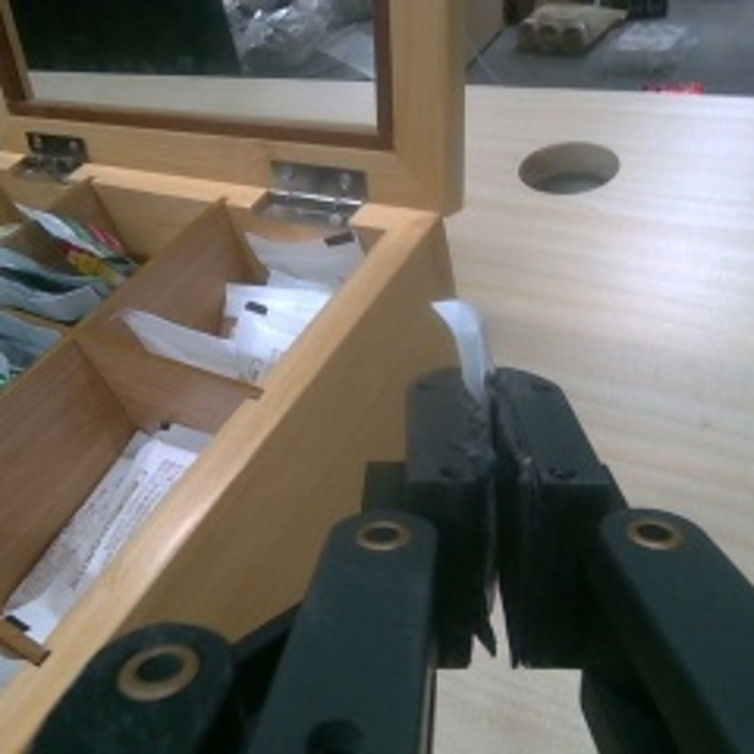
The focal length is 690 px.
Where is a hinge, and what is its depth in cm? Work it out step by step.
Location: (315, 196)
Opposite edges: (309, 220), (315, 167)
Size in pixels = √((315 − 309)² + (220 − 167)²) = 53 px
Physical size ≈ 1.8 cm
Distance from the camera = focal length × physical size / size in pixels = 690 × 1.8 / 53 = 23.4 cm
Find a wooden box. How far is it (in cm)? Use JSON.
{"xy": [171, 180], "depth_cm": 24.9}
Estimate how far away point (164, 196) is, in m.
0.24
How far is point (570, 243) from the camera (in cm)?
30.2
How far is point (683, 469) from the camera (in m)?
0.22
